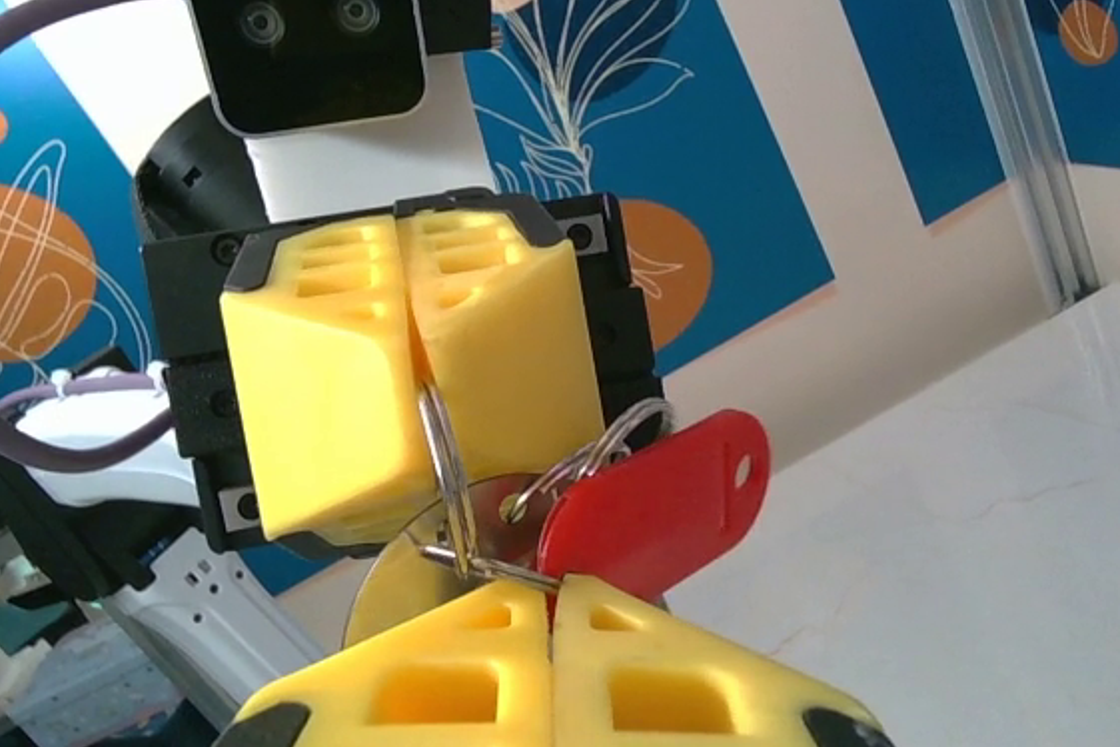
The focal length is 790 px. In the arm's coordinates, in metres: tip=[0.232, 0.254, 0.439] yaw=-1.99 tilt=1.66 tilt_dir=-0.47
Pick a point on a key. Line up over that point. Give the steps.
Key: at (657, 500)
Going straight down, the gripper lands at: (554, 616)
Gap right in the image ~ 0.016 m
Gap up in the image ~ 0.010 m
Image right, in the arm's axes = (cos(yaw), sin(yaw)) = (cos(-1.99), sin(-1.99)) = (-0.407, -0.913)
Image up, in the arm's axes = (-sin(yaw), cos(yaw)) = (0.913, -0.407)
Move = gap right * image right + gap up * image up = 0.016 * (-0.407, -0.913) + 0.010 * (0.913, -0.407) = (0.003, -0.019) m
Target = tip + move = (0.232, 0.254) + (0.003, -0.019) = (0.235, 0.235) m
Length of the move = sqrt(0.003**2 + (-0.019)**2) = 0.019 m
Lined up to begin with (within 0.02 m)? 0.019 < 0.02, so yes
